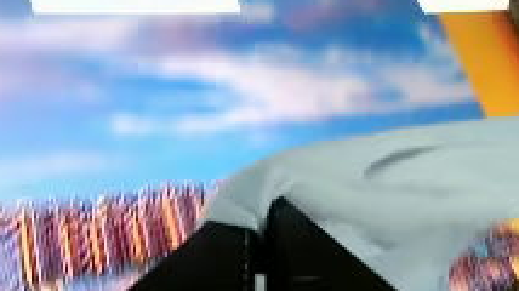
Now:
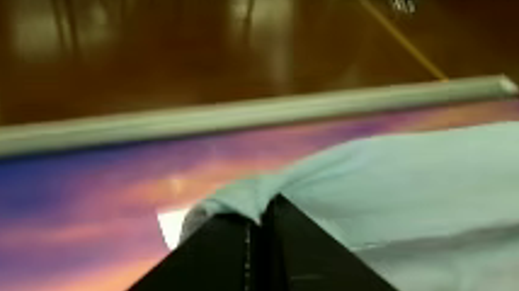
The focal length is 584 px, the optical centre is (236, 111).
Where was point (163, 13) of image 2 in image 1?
out of view
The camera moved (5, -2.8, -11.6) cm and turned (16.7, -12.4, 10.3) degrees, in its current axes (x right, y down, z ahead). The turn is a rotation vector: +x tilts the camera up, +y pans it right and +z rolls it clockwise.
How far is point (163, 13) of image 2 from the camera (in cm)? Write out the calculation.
In image 1: out of view, so can't triangulate
Depth by eye ≈ 147.3 cm
